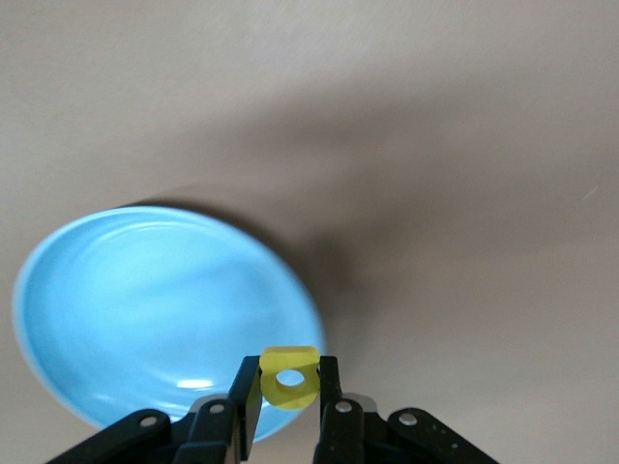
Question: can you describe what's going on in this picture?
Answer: a black gripper is holding a small yellow piece with a hole in it, near the edge of a shallow blue dish. the dish sits on a plain beige-grey surface with soft shadows across it.

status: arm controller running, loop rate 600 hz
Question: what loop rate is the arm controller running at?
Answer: 600 hz

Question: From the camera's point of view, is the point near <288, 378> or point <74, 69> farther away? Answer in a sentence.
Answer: Point <74, 69>, it's more distant.

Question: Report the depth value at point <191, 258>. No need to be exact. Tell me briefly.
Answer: 24 cm, roughly.

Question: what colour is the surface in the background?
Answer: it's a plain beige-grey.

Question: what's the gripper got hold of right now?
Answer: a small yellow piece with a hole

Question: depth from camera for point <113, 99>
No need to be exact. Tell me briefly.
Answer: 21 cm or so.

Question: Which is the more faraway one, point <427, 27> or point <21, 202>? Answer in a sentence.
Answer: Point <21, 202>, it's more distant.

